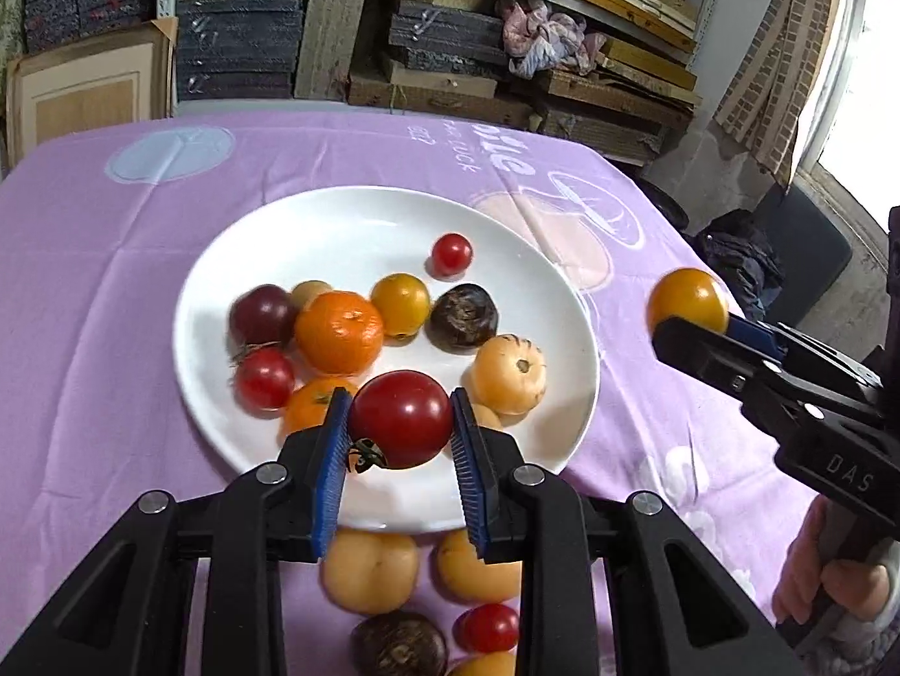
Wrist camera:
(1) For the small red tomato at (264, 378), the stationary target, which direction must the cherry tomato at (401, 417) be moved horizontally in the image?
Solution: left
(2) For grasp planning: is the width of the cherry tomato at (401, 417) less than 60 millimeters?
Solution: yes
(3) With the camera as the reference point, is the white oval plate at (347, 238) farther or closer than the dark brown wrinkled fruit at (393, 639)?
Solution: farther
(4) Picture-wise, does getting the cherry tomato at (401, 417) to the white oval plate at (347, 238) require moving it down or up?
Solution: up
